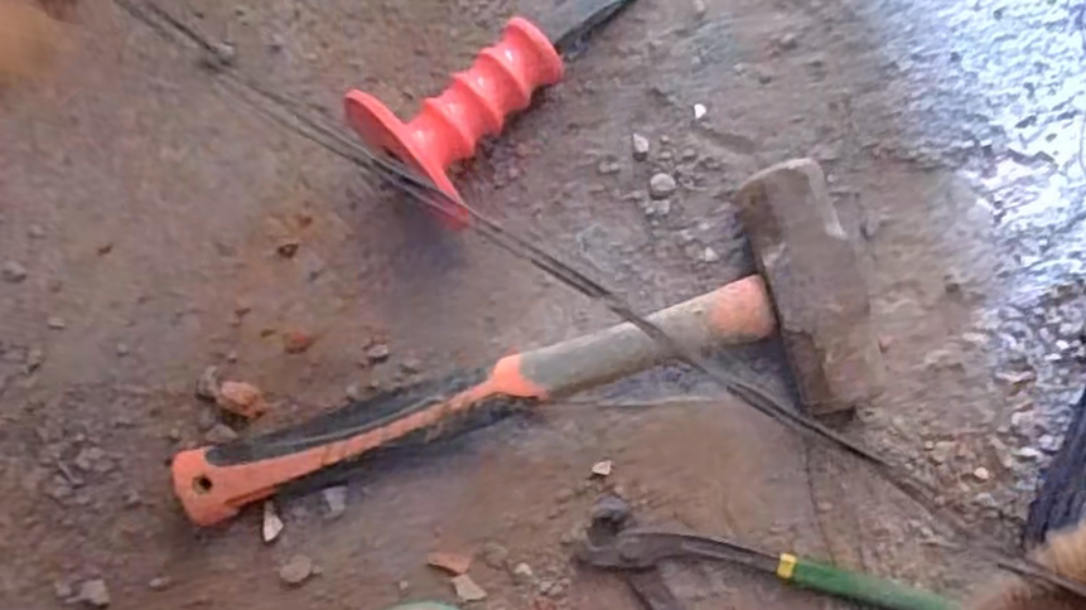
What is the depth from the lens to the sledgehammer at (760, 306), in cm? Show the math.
Opposite edges: (202, 527), (842, 221)
True size across the view: about 35.3 cm
Apparent size = sqrt((842 - 202)^2 + (527 - 221)^2) = 709 px
Focal length: about 930 px
Depth = focal length * true size / apparent size = 930 * 35.3 / 709 = 46.3 cm
